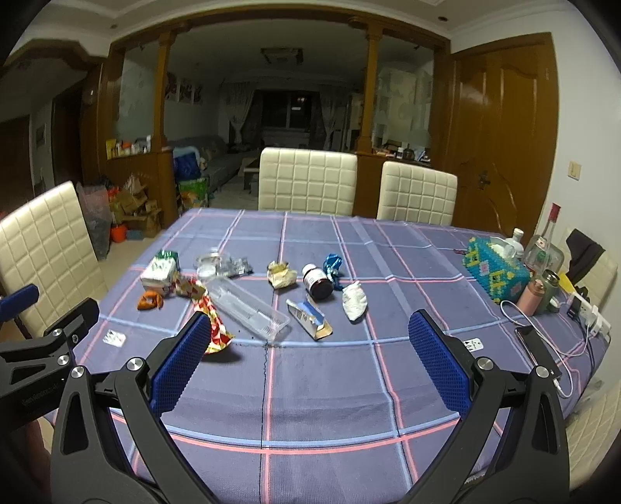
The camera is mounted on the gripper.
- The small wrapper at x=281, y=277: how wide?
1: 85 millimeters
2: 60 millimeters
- 2
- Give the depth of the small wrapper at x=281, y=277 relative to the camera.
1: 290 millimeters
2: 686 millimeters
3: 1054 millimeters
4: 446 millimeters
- 4
